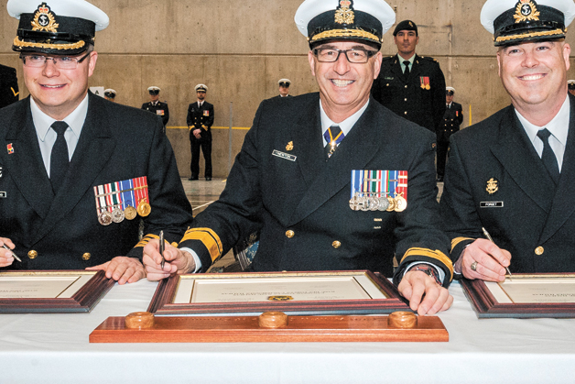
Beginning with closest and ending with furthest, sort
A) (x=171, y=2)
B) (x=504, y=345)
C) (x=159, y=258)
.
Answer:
(x=504, y=345), (x=159, y=258), (x=171, y=2)

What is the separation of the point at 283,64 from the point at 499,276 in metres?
11.0

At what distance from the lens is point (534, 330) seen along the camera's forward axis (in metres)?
1.10

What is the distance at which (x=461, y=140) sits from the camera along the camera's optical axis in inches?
78.9

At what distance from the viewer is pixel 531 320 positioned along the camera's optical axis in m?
1.16

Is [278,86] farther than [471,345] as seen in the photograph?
Yes

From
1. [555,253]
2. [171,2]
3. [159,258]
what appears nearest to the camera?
[159,258]

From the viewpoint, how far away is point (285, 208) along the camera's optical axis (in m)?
1.99

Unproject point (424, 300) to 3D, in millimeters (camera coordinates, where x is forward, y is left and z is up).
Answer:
(1236, -282, -223)

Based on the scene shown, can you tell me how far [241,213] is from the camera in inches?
82.4

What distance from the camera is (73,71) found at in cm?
202

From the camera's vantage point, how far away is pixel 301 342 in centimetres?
106

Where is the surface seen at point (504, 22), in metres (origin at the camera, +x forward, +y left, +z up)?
(1.85, -0.67, 0.52)

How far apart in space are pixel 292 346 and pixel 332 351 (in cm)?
7

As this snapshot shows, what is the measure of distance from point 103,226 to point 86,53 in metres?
0.57

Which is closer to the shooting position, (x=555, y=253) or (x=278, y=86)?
(x=555, y=253)

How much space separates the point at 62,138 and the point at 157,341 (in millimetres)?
1182

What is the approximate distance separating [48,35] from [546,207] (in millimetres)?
1634

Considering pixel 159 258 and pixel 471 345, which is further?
pixel 159 258

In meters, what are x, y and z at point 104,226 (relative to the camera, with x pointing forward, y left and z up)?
(2.08, 0.61, -0.12)

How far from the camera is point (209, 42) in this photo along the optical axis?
1214cm

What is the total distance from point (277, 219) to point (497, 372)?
112 centimetres

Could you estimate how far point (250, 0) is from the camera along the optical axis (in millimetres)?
11899
